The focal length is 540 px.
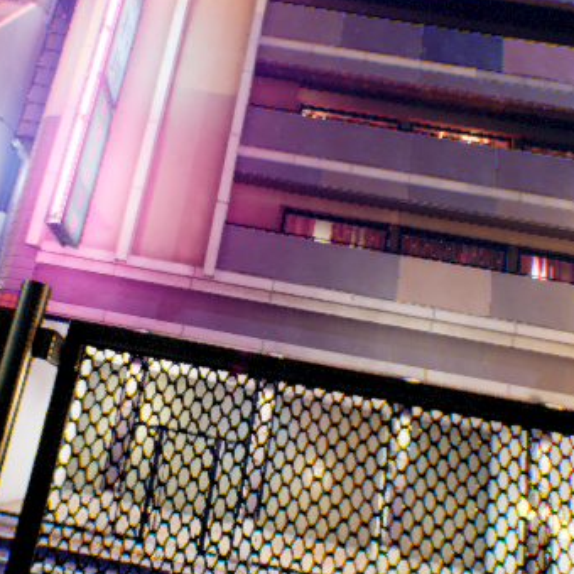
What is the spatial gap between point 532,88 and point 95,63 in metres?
10.5

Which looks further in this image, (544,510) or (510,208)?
(510,208)

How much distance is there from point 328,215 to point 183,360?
42.2ft

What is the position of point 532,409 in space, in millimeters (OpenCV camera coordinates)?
(722, 373, 1748)

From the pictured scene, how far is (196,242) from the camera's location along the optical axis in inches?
478

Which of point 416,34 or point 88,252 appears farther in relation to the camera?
point 416,34

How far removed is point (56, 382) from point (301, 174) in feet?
38.3

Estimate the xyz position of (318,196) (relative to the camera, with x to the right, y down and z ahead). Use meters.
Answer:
(0.69, -2.28, 14.15)

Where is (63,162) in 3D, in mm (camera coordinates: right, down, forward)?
(-4546, -2499, 10422)

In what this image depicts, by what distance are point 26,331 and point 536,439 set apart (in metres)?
1.54

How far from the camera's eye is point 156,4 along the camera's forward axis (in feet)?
45.6

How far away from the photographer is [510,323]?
12470 millimetres

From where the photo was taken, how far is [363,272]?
485 inches

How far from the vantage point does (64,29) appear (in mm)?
15847

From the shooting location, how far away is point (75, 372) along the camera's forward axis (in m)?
1.57

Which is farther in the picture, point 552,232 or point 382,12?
point 382,12

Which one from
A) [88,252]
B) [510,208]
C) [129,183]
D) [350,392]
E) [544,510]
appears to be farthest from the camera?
[510,208]

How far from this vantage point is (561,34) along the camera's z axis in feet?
55.2

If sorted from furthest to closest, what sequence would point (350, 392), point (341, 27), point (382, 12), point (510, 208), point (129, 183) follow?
1. point (382, 12)
2. point (341, 27)
3. point (510, 208)
4. point (129, 183)
5. point (350, 392)

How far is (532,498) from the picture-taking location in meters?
11.7

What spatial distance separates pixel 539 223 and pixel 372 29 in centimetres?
627

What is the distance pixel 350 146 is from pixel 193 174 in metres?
3.77

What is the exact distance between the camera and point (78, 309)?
37.1 feet
